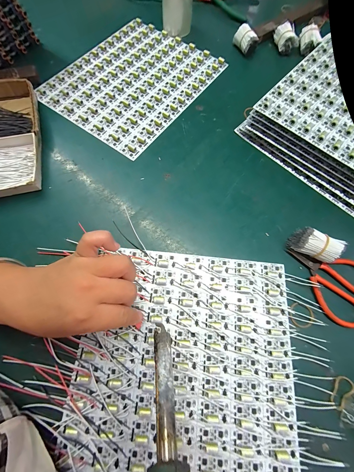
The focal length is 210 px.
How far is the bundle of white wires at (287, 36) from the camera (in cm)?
40.8
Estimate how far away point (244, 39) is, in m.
0.391
